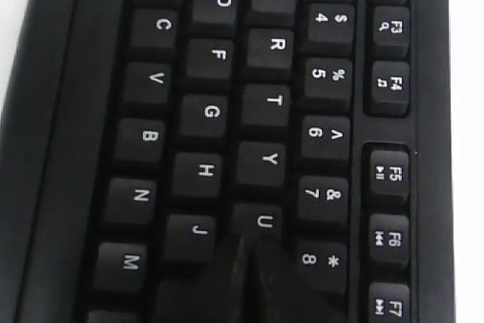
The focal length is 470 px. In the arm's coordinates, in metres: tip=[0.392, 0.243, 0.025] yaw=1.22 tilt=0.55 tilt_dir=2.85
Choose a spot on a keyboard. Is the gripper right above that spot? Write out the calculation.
Keyboard: at (217, 66)
Where the gripper would land: (250, 289)
Gap right in the picture ≈ -0.011 m
Gap up in the picture ≈ 0.068 m
Picture right, in the arm's axes = (cos(yaw), sin(yaw)) = (cos(1.22), sin(1.22)) = (0.344, 0.939)
Picture up, in the arm's axes = (-sin(yaw), cos(yaw)) = (-0.939, 0.344)
Move = gap right · picture right + gap up · picture up = -0.011 · (0.344, 0.939) + 0.068 · (-0.939, 0.344) = (-0.068, 0.013) m
Goal = tip + move = (0.392, 0.243) + (-0.068, 0.013) = (0.324, 0.256) m
Length of the move = √((-0.068)² + 0.013²) = 0.069 m
Lined up (within 0.02 m)? 0.069 ≥ 0.02, so no
